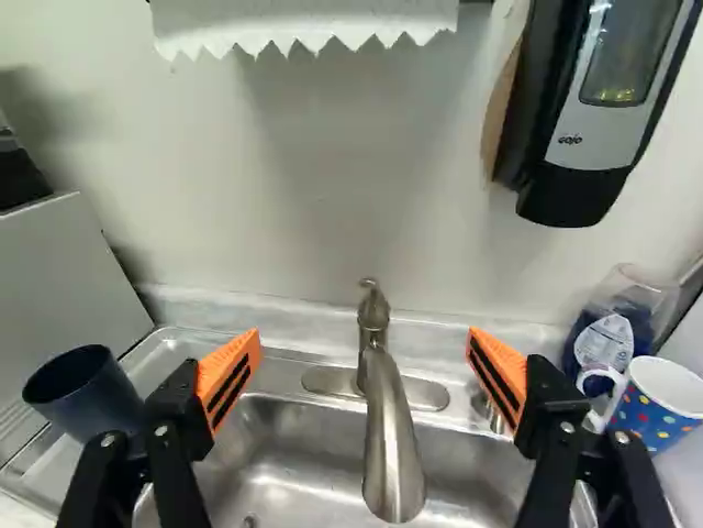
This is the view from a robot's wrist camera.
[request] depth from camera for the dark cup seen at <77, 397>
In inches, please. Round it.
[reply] About 11 inches
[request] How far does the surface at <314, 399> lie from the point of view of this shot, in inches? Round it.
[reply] About 18 inches
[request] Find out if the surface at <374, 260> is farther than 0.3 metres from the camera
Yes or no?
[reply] Yes
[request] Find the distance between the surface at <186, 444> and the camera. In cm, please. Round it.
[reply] About 11 centimetres
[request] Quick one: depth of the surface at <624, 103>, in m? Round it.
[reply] About 0.21 metres
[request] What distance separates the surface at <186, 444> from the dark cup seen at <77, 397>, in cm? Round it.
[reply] About 30 centimetres
